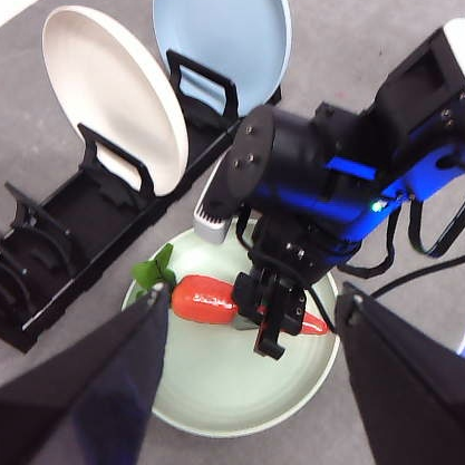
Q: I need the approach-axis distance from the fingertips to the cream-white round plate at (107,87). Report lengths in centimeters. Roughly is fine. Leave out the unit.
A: 41
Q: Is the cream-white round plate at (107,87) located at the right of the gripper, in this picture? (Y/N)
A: N
